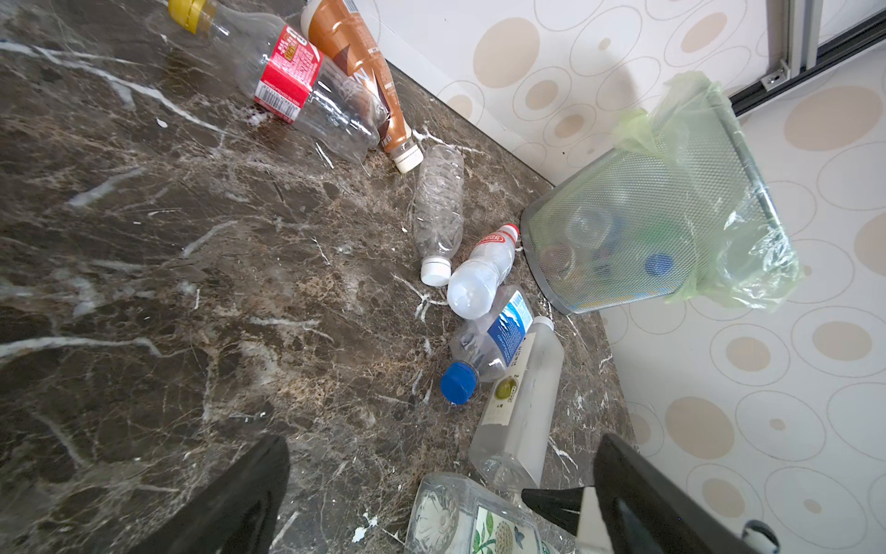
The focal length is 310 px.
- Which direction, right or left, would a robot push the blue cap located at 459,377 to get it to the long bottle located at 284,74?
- Left
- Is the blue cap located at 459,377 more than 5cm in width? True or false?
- False
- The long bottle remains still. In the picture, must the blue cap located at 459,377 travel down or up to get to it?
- Up
